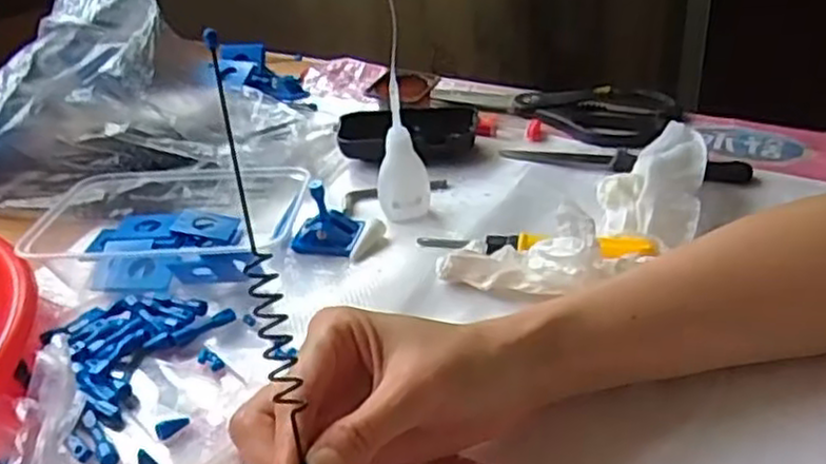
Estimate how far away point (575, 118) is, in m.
0.645
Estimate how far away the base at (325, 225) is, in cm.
50.4
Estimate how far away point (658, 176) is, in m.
0.491
